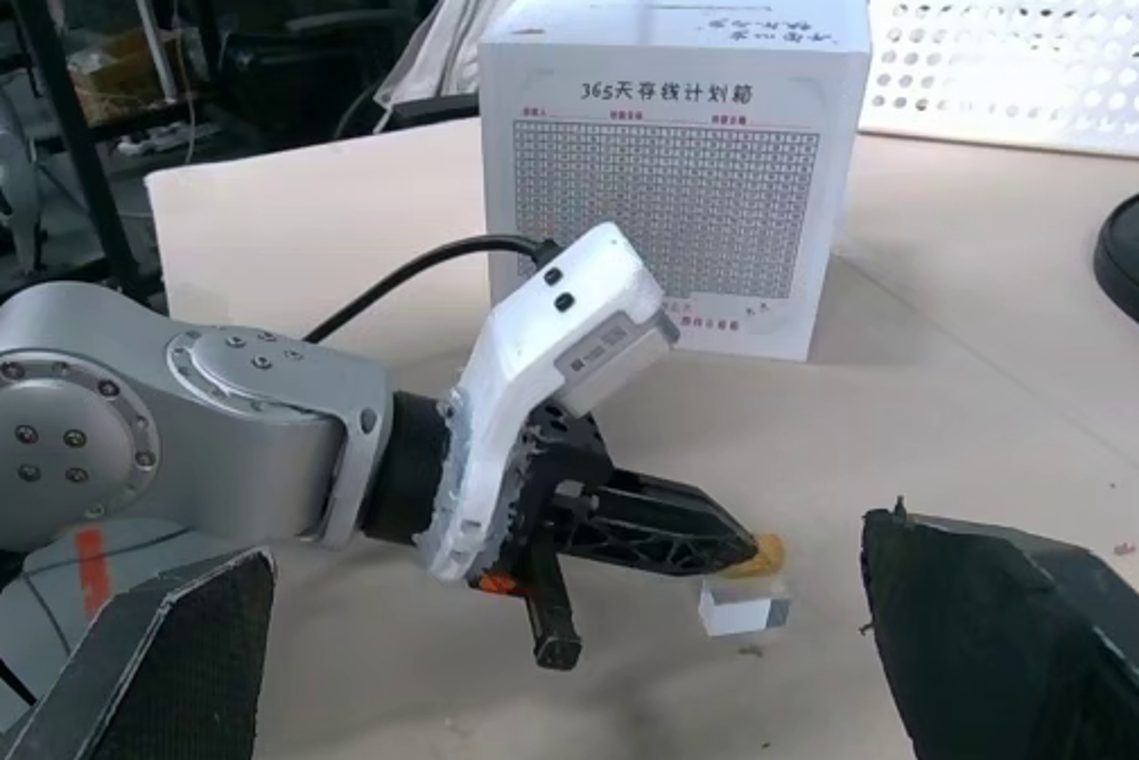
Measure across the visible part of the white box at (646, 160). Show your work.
Physical span ≈ 16.4 cm
Edge pixels: (483, 153), (847, 170)
Span in pixels = √((847 - 483)² + (170 - 153)²) = 364 px
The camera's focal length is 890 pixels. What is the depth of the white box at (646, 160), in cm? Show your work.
Distance = focal length · physical span / span in pixels = 890 · 16.4 / 364 = 40.1 cm
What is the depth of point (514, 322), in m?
0.250
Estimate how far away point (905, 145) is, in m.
0.614
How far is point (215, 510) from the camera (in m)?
0.249
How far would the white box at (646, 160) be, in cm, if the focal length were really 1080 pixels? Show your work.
Distance = focal length · physical span / span in pixels = 1080 · 16.4 / 364 = 48.7 cm
